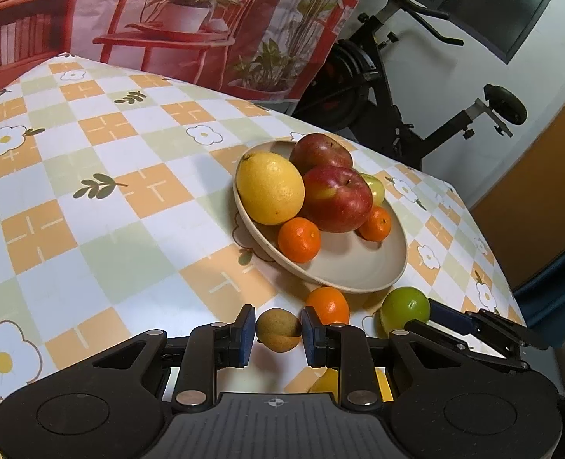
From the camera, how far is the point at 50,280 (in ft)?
0.483

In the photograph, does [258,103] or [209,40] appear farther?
[258,103]

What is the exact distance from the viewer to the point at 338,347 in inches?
3.99

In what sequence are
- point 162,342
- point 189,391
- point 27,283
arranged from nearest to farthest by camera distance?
point 189,391, point 162,342, point 27,283

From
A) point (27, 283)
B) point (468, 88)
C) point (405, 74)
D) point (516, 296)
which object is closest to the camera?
point (27, 283)

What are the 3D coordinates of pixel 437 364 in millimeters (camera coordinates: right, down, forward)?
(48, 41, 73)

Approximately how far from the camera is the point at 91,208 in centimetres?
19.5

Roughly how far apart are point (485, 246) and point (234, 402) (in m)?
0.593

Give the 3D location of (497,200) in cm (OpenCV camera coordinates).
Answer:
(66.0, -9.8, 71.0)

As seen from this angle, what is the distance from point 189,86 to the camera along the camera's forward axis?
0.391m

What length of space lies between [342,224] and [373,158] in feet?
0.908

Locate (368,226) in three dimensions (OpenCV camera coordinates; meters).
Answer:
(0.089, -0.004, 0.291)

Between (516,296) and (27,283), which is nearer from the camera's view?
(27,283)

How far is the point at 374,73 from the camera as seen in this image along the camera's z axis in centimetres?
110.4

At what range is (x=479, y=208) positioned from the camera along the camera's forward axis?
76.0cm

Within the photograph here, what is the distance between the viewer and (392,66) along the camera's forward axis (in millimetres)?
1277

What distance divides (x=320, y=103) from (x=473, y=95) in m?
0.765

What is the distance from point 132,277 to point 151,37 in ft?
2.407

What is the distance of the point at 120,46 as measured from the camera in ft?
1.823

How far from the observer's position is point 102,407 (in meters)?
0.046

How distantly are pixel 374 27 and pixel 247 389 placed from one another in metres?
1.384

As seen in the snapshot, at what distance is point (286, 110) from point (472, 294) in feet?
3.919

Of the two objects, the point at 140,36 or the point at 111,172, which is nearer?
the point at 111,172
